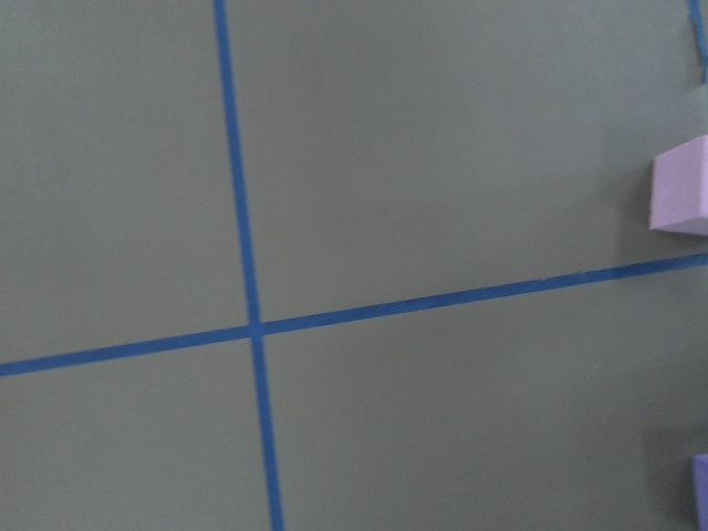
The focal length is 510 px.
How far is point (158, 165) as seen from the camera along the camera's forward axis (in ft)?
1.35

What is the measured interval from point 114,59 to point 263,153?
144 mm

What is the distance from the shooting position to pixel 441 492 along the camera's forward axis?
40.3cm

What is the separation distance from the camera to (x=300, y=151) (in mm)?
418

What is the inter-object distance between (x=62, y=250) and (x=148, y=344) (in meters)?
0.10

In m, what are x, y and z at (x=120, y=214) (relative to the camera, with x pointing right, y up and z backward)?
(-0.186, 0.043, -0.408)

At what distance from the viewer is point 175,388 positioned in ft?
1.31

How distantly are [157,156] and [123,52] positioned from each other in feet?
0.30

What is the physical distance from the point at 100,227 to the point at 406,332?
0.26 m

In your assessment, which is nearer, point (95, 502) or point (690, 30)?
point (95, 502)

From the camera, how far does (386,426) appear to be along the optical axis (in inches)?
15.96

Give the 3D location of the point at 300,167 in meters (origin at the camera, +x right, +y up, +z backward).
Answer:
(-0.044, 0.081, -0.417)

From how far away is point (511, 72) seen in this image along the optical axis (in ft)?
1.41

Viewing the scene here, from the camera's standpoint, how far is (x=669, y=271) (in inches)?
16.65

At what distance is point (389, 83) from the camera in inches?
16.76

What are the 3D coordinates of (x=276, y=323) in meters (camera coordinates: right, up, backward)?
(-0.062, -0.044, -0.408)

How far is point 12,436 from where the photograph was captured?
0.39m

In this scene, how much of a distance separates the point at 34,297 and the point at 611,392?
0.46 meters

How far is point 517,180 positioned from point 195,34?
29.1 cm

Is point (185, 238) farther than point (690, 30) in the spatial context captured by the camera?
No
